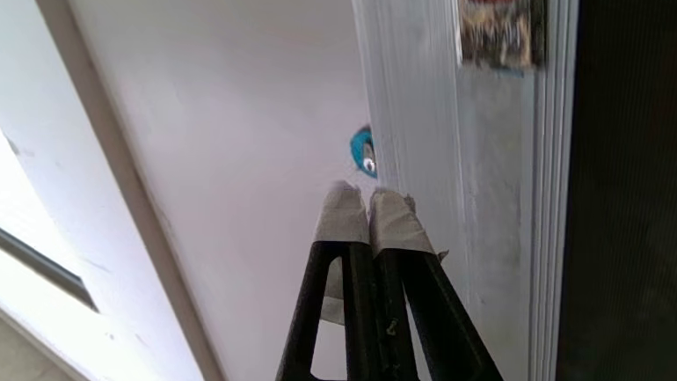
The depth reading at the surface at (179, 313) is 101.3cm.
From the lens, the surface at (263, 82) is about 58.2cm away.
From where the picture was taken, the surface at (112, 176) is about 87.6cm away.
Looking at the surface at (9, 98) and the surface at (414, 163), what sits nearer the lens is the surface at (414, 163).
